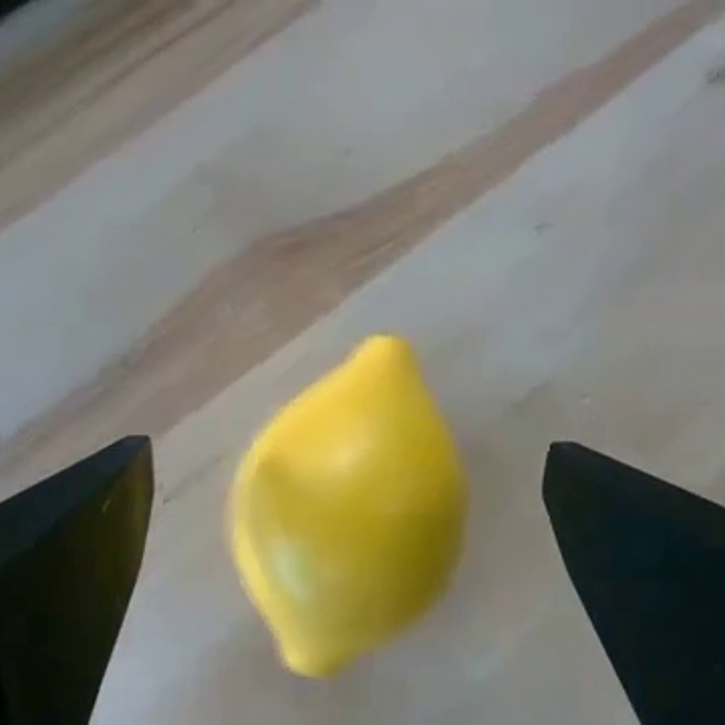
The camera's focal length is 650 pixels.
Width of the yellow lemon please. I need it in centimeters. Leave out the unit.
Answer: 4.5
Give me the range from the camera to the yellow lemon. I need it in centimeters. Leave out the unit.
Answer: 11.2
